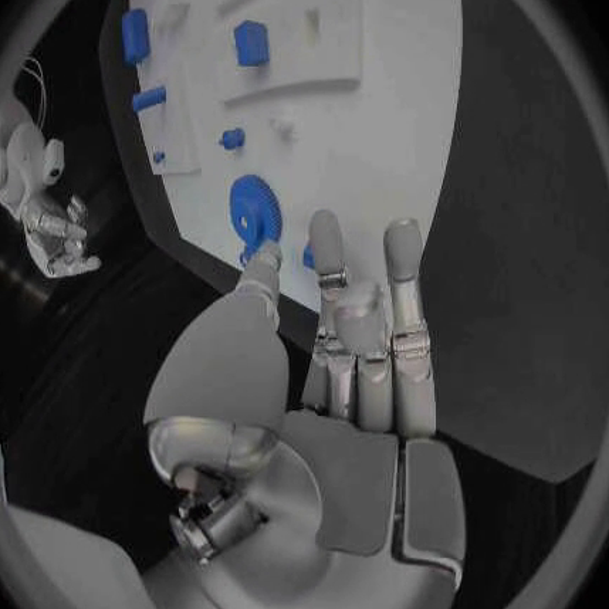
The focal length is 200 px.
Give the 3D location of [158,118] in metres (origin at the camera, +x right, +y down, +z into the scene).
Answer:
(-0.181, -0.188, 0.154)

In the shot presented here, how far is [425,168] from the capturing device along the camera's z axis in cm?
8.7

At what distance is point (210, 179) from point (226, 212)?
0.115ft

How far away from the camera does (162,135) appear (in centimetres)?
16.7

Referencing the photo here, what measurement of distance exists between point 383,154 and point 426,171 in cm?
2.6

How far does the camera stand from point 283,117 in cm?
10.8

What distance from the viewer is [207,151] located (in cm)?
15.8

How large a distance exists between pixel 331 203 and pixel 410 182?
5.6cm

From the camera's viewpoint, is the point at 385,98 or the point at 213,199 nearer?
the point at 385,98

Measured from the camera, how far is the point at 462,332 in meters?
0.125

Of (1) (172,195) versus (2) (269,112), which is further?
(1) (172,195)

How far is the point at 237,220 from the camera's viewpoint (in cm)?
17.3

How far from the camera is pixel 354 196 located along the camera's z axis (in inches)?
4.70

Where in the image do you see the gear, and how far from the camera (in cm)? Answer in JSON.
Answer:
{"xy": [254, 210], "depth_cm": 15.3}

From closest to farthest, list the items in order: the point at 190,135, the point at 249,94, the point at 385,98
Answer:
1. the point at 385,98
2. the point at 249,94
3. the point at 190,135

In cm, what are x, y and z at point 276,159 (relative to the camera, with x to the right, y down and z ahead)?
(-2.1, -8.9, 13.1)

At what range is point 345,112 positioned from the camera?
9.1 cm
